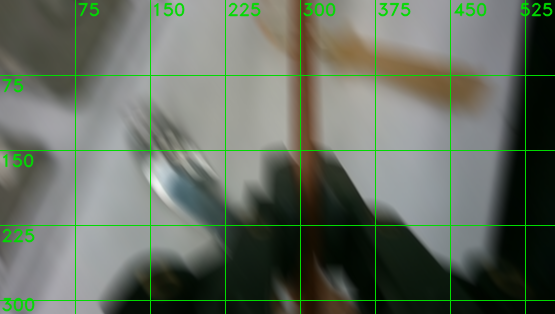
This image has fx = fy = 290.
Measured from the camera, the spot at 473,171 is 14.8 cm away.
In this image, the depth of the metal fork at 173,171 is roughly 14.9 cm.
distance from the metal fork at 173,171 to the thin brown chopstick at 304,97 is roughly 9.0 cm
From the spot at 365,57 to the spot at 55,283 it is 20.4 cm.
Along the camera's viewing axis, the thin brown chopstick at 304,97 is 9.1 cm out.
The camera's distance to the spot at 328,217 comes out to 7.5 cm.
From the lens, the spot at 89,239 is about 15.0 cm away.
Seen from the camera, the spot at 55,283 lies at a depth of 14.5 cm.
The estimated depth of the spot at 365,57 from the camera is 15.9 cm.
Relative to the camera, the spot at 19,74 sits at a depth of 14.0 cm.
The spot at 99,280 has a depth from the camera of 14.4 cm.
